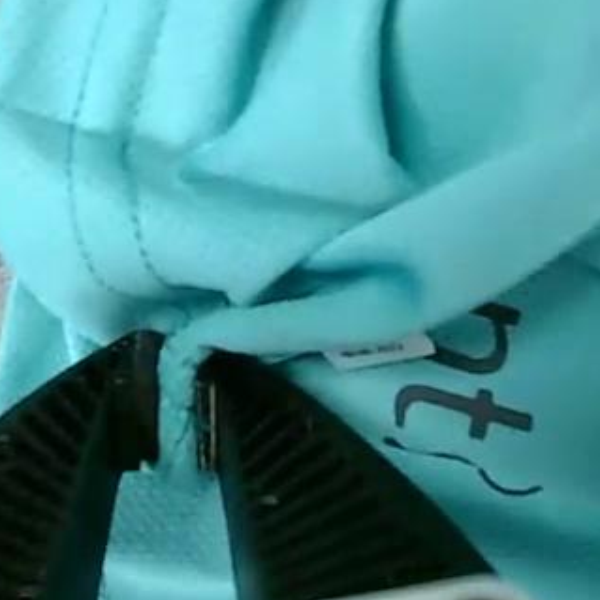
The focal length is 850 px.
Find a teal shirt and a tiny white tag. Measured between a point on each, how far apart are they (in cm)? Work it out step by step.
Teal shirt: at (363, 61), depth: about 10.5 cm
Tiny white tag: at (412, 347), depth: about 11.4 cm
Difference in the image plane: about 3.7 cm
Depth difference = 11.4 - 10.5 = 0.9 cm
Distance = sqrt(difference in the image plane^2 + depth difference^2) = sqrt(3.7^2 + 0.9^2) = 3.8 cm
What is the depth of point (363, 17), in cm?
10.4
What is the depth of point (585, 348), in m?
0.112
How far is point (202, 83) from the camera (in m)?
0.109
